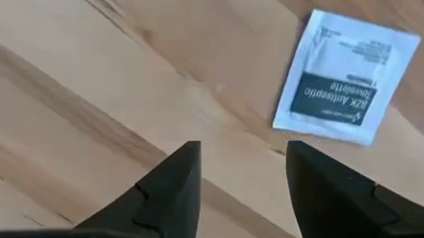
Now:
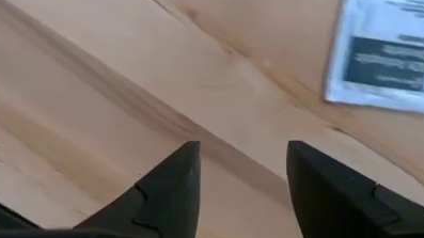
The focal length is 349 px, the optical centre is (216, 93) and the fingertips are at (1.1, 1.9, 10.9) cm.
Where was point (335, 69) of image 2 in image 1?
[284, 100]
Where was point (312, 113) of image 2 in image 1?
[258, 137]
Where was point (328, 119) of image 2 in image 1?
[273, 143]
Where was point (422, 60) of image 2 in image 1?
[363, 98]
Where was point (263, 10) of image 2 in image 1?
[220, 38]
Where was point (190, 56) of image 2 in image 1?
[143, 76]
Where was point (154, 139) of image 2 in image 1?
[103, 152]
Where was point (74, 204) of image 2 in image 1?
[20, 209]
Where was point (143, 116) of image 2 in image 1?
[92, 131]
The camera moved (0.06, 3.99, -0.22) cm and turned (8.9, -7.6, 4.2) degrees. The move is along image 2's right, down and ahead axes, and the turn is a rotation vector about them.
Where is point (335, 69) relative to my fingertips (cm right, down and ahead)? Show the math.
Match in image 1: (284, 100)
Lens distortion: small
With the camera's turn undone = (284, 100) rotated by (-8.9, 7.6, -4.2) degrees = (337, 149)
Shift in y = 149 − 69 = 80 px
Pixels from centre = 149 − 93 = 56 px
Depth = (focal length × move down − pixels from centre × move ahead) ÷ shift = (349 × 3.99 − 56 × (-0.22)) ÷ 80 = (1392.51 − (-12.32)) ÷ 80 = 1404.83 ÷ 80 = 17.6 cm
Right of the camera = (x − centre x) × depth ÷ focal length = (335 − 216) × 17.6 ÷ 349 = 6.0 cm
Down from the camera = (y − centre y) × depth ÷ focal length = (69 − 93) × 17.6 ÷ 349 = -1.2 cm
From the fingertips = (right, down, depth) − fingertips = (6.0, -1.2, 17.6) − (1.1, 1.9, 10.9) = (4.9, -3.1, 6.7) cm
Would closing now pinch that exact spot? no
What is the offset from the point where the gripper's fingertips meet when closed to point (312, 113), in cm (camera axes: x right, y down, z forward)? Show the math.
Match in image 1: (258, 137)
Lens distortion: small
With the camera's turn undone = (258, 137) rotated by (-8.9, 7.6, -4.2) degrees = (314, 190)
Shift in y = 190 − 113 = 77 px
Pixels from centre = 190 − 93 = 97 px
Depth = (focal length × move down − pixels from centre × move ahead) ÷ shift = (349 × 3.99 − 97 × (-0.22)) ÷ 77 = (1392.51 − (-21.34)) ÷ 77 = 1413.85 ÷ 77 = 18.4 cm
Right of the camera = (x − centre x) × depth ÷ focal length = (312 − 216) × 18.4 ÷ 349 = 5.1 cm
Down from the camera = (y − centre y) × depth ÷ focal length = (113 − 93) × 18.4 ÷ 349 = 1.1 cm
From the fingertips = (right, down, depth) − fingertips = (5.1, 1.1, 18.4) − (1.1, 1.9, 10.9) = (4.0, -0.8, 7.5) cm
Would closing now pinch that exact spot? no
